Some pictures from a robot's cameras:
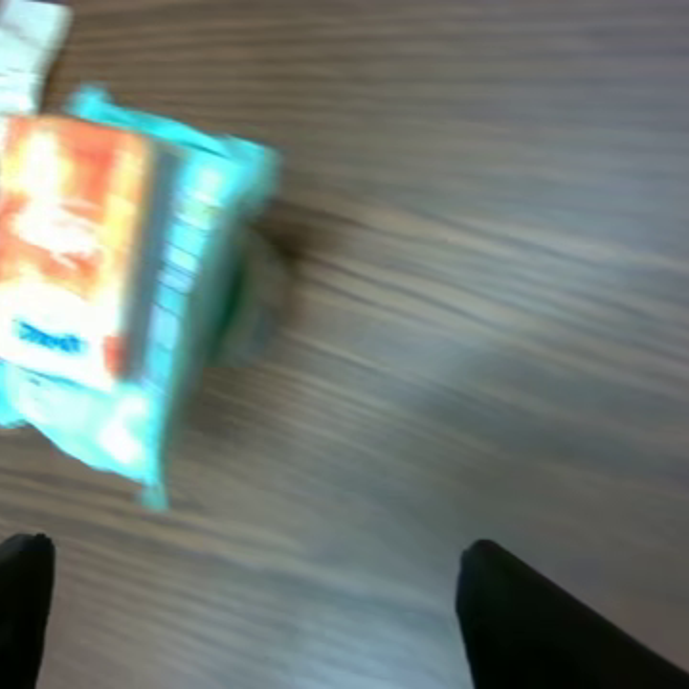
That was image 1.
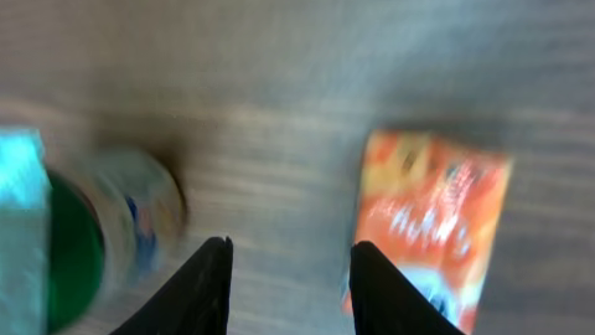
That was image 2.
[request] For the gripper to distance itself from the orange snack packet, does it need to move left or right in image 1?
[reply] right
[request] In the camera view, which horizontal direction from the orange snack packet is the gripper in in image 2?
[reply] left
